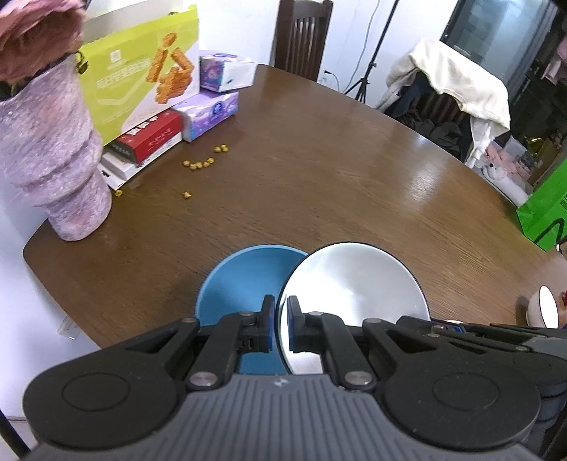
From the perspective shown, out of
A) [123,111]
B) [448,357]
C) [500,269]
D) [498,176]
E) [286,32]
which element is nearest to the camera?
[448,357]

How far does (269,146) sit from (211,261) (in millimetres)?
250

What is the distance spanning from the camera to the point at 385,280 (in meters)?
0.190

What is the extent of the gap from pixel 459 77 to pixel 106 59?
139.7 centimetres

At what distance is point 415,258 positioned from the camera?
1.307 ft

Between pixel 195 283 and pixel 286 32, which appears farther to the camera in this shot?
pixel 286 32

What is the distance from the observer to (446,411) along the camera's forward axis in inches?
1.61

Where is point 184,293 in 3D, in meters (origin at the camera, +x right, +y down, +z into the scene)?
(-0.119, 0.067, 0.300)

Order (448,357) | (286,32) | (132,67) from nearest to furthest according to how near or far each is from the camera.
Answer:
(448,357), (132,67), (286,32)

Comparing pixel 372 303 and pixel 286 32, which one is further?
pixel 286 32

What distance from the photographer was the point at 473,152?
1.119 metres

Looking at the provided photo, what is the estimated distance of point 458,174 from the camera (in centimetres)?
58.8

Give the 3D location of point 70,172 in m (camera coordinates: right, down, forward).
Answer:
(-0.229, -0.070, 0.212)

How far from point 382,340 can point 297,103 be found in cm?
61.1

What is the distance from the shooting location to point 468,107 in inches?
38.44

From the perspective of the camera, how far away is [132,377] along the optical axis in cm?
5.3

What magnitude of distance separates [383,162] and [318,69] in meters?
0.784

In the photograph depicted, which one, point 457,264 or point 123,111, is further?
point 457,264

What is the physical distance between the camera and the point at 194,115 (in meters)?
0.391

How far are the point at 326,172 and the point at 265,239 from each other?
18.3 cm

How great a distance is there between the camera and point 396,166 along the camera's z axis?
524mm

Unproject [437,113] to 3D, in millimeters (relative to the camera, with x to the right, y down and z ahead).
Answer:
(819, -658, 1121)

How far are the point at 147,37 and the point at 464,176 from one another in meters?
0.771
